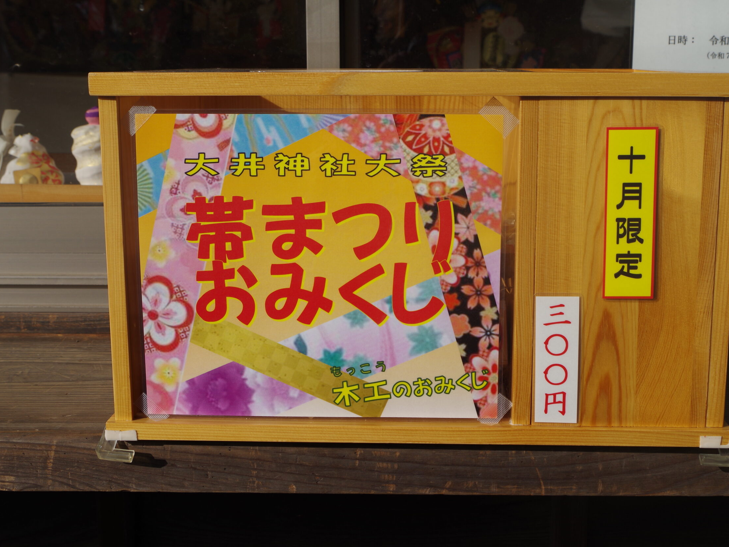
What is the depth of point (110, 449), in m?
0.753
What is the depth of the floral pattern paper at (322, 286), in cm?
74.0
